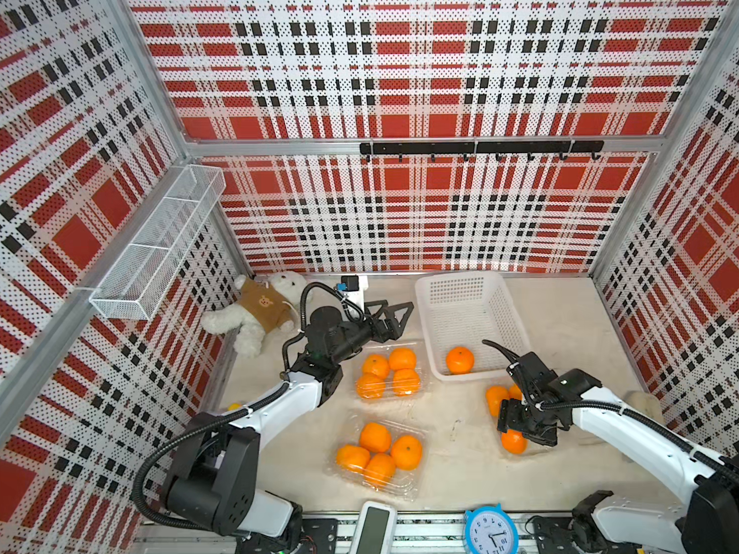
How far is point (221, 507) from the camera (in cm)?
42.8
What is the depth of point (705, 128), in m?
0.820
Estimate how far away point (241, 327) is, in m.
1.017
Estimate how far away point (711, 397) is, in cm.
80.5
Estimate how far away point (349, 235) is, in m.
1.175
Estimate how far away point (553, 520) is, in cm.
76.5
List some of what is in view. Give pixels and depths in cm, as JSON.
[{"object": "black hook rail", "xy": [399, 148], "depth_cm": 89.3}, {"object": "blue alarm clock", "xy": [492, 534], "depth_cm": 72.9}, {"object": "white digital timer", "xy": [369, 553], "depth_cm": 69.5}]
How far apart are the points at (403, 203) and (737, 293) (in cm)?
80.9
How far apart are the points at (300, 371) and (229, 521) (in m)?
0.254
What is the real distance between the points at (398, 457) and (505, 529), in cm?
25.8
